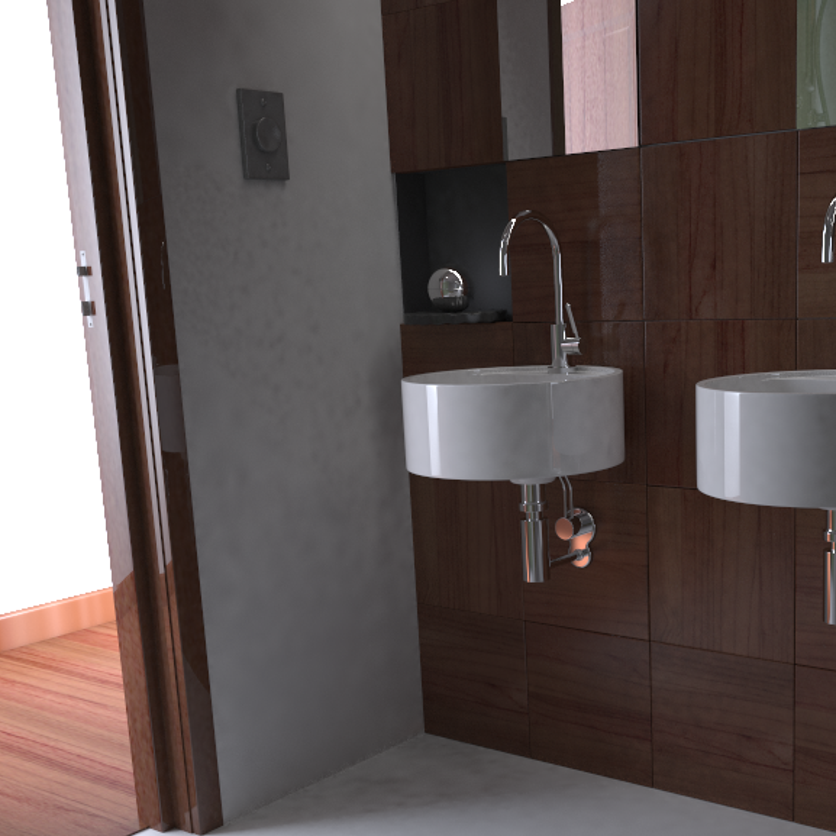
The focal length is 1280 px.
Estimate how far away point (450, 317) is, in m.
2.721
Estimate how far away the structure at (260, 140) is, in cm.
246.6
